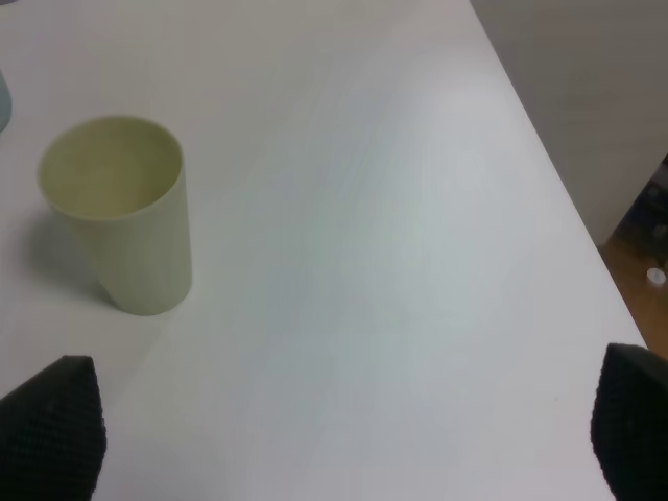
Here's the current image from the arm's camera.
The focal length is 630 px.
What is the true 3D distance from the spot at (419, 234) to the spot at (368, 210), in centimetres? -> 4.0 cm
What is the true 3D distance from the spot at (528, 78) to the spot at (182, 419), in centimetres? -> 66.6 cm
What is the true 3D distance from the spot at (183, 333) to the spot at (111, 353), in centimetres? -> 4.1 cm
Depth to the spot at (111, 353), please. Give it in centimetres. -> 37.0 cm
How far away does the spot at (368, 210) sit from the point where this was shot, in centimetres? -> 45.9 cm
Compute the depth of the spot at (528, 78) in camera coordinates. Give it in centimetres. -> 83.2 cm
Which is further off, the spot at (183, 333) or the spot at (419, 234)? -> The spot at (419, 234)
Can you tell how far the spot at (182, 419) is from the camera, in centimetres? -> 35.1 cm
